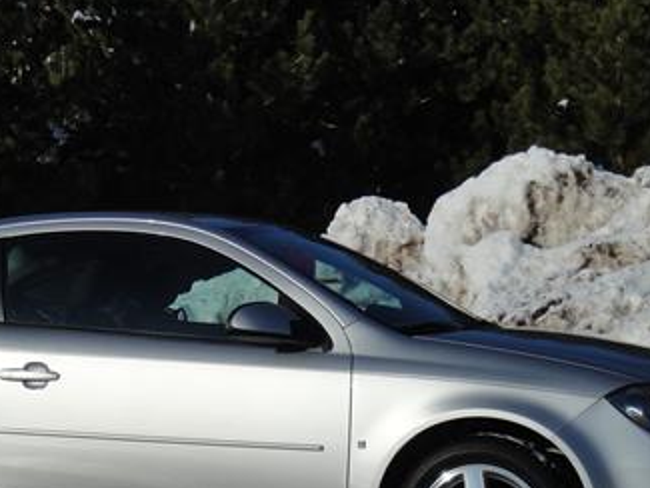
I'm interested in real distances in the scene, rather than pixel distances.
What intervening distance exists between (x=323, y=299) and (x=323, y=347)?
0.21 m

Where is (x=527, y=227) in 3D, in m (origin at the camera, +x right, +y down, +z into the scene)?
(1.80, -0.15, 16.46)

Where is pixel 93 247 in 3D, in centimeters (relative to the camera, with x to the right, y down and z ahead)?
(-91, 1, 711)

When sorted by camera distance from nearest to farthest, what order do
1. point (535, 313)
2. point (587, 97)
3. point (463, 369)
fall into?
point (463, 369)
point (535, 313)
point (587, 97)

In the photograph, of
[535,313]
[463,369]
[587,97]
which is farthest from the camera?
[587,97]

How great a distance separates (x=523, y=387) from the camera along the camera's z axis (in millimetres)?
6465

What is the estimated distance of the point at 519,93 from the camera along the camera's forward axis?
3486 centimetres

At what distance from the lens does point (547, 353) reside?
6.67 meters

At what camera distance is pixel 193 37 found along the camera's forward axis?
35.4 m

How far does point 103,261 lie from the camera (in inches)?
278

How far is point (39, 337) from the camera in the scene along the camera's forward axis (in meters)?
6.87

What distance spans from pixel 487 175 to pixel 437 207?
21.4 inches

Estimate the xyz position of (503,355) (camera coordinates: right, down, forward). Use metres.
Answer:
(0.64, 0.40, 6.59)

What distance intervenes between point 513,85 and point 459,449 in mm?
30843

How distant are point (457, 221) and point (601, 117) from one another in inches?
676

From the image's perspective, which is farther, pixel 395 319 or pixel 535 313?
pixel 535 313

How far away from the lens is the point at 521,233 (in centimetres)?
1644

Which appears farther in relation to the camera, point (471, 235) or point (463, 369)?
point (471, 235)

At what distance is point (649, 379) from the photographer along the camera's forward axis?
6.53 m

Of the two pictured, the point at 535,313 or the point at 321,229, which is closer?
the point at 535,313

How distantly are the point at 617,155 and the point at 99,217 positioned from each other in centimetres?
2715

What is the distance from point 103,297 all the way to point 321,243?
1.13 meters

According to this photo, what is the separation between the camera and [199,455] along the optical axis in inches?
260
